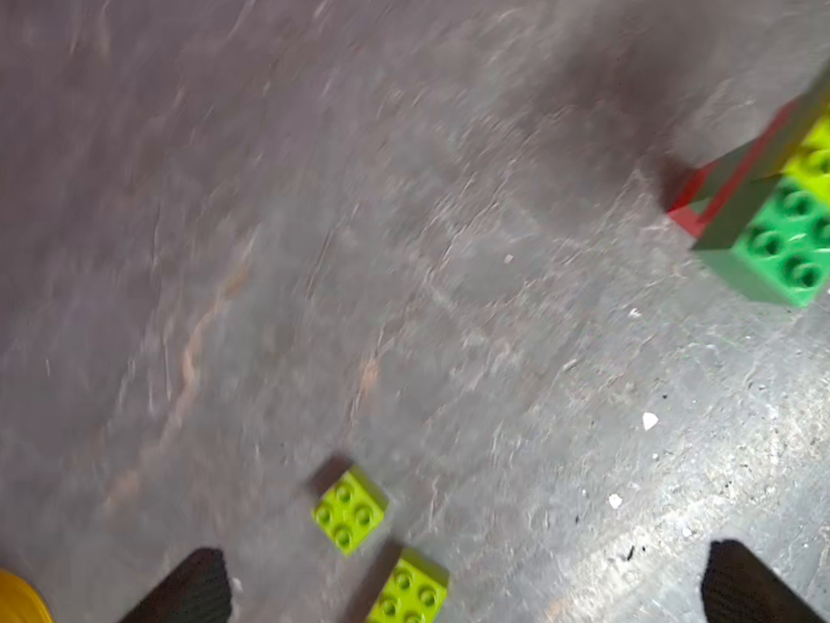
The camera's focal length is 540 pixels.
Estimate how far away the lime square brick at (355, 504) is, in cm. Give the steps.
Actual size: about 3.6 cm
Opposite edges: (327, 534), (374, 486)
Size in the image = sqrt((374 - 327)^2 + (534 - 486)^2) = 67 px
Depth = focal length * actual size / size in the image = 540 * 3.6 / 67 = 29.0 cm
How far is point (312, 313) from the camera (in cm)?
33.3
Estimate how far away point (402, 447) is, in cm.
32.8
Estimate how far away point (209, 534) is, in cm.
33.4
